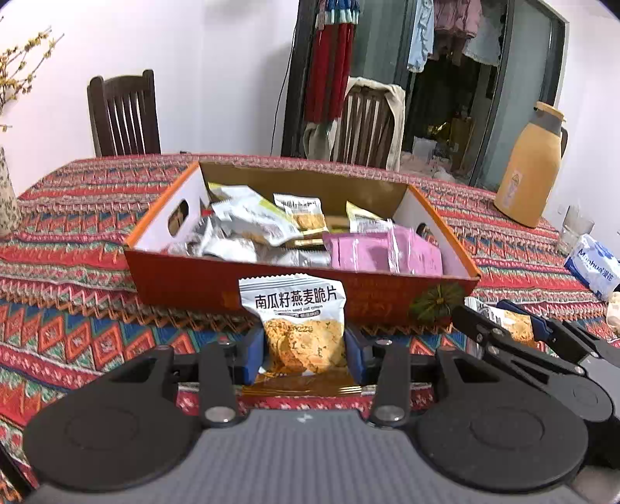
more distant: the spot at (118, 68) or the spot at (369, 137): The spot at (369, 137)
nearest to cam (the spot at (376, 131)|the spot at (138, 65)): The spot at (138, 65)
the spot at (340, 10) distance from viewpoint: 102.5 cm
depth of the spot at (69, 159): 56.7 cm
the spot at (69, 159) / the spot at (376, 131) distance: 149.7 cm
